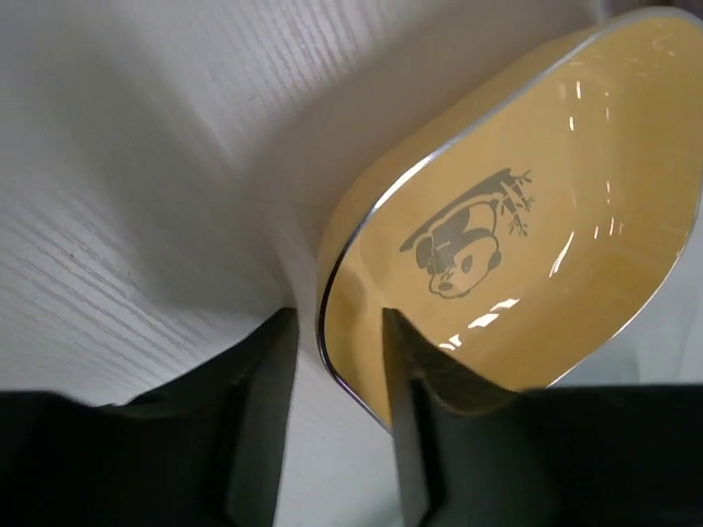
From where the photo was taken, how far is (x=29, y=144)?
90mm

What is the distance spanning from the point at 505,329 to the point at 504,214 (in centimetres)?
6.2

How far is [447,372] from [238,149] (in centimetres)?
7.5

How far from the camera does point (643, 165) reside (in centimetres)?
15.4

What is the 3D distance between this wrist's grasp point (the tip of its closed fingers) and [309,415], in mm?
60

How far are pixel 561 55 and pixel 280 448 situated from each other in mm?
120

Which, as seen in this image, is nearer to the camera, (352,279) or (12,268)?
(12,268)

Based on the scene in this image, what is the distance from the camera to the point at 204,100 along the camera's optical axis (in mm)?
100

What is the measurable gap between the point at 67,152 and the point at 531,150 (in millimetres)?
137

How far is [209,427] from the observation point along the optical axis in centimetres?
6.1

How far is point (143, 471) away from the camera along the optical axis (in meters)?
0.049

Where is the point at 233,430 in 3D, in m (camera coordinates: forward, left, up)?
(0.072, 0.020, -0.027)

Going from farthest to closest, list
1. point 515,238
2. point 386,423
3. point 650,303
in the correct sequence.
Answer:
1. point 650,303
2. point 515,238
3. point 386,423

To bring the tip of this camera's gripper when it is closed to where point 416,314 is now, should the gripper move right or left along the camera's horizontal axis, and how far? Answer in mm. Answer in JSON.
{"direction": "right", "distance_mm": 31}

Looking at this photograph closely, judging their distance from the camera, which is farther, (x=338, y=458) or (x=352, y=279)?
(x=338, y=458)

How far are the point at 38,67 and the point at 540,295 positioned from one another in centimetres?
19.4

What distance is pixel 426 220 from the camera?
0.147 metres

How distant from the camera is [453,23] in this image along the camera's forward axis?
0.379 ft

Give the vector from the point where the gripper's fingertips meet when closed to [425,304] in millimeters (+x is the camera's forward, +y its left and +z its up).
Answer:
(24, -35, 2)

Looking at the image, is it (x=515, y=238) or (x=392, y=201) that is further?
(x=515, y=238)

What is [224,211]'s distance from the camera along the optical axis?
11.7 centimetres

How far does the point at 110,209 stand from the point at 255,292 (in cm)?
4.8

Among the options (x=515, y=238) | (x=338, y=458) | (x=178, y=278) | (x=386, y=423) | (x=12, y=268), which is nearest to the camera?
(x=12, y=268)

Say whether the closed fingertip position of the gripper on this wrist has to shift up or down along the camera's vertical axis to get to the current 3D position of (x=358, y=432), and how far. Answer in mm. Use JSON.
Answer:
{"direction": "down", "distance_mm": 63}

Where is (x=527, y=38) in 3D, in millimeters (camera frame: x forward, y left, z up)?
(128, -52, 69)

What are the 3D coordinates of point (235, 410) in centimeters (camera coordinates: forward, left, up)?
(7.4, 2.0, -2.4)

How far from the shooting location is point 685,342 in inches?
13.91
